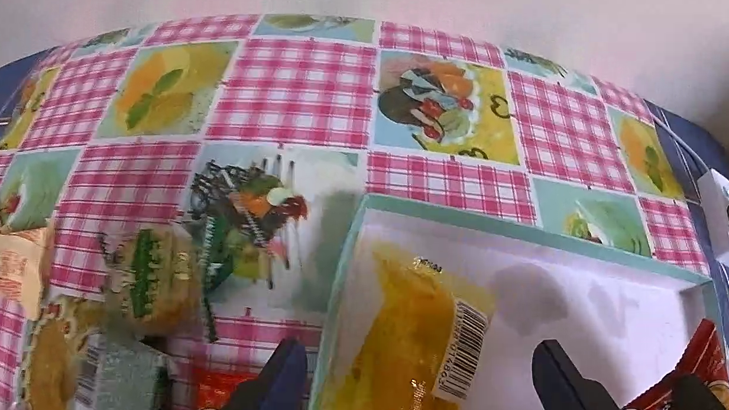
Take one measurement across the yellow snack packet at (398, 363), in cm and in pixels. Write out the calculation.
Actual span ≈ 5.2 cm
Edges: (359, 350), (470, 388)
Apparent span = sqrt((470 - 359)^2 + (388 - 350)^2) = 117 px
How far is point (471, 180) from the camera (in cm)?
25.9
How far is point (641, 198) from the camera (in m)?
0.30
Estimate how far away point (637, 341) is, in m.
0.23
